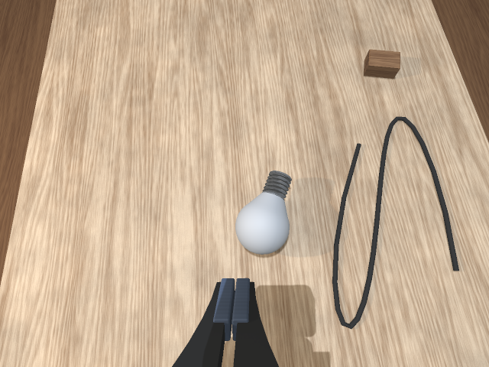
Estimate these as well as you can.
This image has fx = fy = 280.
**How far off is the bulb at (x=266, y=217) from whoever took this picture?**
26.3 centimeters

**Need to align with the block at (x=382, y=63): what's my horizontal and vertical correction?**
16.5 centimeters right / 14.1 centimeters up

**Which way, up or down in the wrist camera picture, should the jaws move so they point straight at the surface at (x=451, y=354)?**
down

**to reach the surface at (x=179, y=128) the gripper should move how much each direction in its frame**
8.9 centimeters left / 6.3 centimeters up / 24.9 centimeters forward

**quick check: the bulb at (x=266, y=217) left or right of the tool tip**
right

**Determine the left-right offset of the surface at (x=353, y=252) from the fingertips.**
11.4 centimeters right

